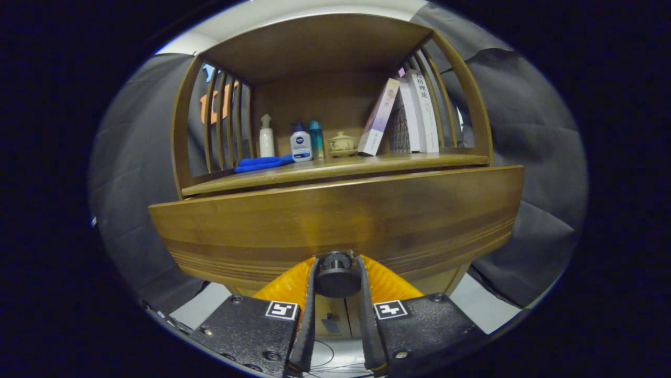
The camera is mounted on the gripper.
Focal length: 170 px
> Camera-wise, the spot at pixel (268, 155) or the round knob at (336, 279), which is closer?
round knob at (336, 279)
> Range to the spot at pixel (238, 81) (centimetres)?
35.5
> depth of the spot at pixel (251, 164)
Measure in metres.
0.414
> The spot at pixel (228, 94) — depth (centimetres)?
32.4
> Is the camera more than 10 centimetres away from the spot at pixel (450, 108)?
Yes.
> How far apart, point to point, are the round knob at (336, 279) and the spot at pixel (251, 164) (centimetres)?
42.3
